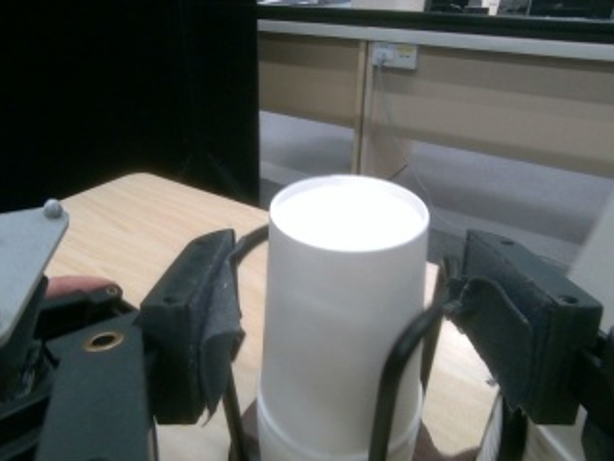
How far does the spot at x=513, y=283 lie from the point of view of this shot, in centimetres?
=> Estimated at 8.0 cm.
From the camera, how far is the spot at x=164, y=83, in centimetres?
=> Estimated at 134.1 cm.
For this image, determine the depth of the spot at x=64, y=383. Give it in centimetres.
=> Depth: 5.6 cm.
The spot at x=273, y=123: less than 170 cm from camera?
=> no
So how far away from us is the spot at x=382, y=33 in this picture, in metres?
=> I'd say 1.442 m.
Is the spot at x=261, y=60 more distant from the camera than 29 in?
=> yes
